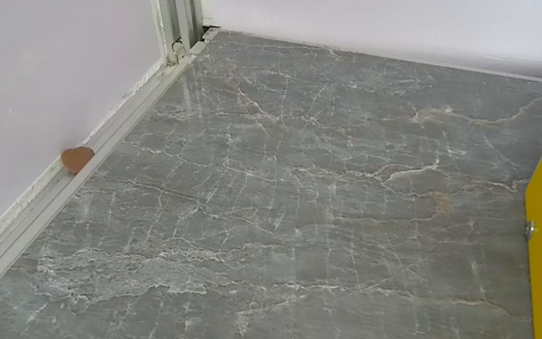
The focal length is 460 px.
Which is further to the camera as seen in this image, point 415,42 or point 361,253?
point 415,42

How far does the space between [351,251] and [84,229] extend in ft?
0.516

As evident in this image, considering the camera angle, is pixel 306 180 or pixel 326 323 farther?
pixel 306 180

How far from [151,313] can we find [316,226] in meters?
0.104

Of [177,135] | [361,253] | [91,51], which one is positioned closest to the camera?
[361,253]

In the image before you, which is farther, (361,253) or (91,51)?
(91,51)

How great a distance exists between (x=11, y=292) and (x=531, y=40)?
1.400 ft

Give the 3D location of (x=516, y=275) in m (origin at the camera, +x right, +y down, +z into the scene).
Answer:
(0.130, 0.053, 0.244)

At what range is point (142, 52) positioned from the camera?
44.9cm

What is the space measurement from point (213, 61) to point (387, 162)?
0.606ft

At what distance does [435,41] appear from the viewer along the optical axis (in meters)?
0.435

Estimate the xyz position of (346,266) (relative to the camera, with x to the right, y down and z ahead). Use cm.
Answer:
(4.1, 5.0, 25.1)

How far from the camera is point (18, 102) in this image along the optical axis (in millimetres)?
331

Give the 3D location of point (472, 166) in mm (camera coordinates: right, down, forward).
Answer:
(133, -1, 310)

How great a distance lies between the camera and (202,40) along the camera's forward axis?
1.642 feet

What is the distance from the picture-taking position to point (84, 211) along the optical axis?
286 millimetres

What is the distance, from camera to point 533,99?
0.366m

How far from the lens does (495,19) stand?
409 millimetres

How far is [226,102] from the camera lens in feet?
1.217

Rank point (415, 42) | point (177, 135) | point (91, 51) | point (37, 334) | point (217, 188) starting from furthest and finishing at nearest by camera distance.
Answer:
point (415, 42) > point (91, 51) > point (177, 135) > point (217, 188) > point (37, 334)

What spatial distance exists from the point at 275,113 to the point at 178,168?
8.8cm

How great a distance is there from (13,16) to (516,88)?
0.369 metres

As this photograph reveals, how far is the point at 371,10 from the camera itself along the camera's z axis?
0.438 m
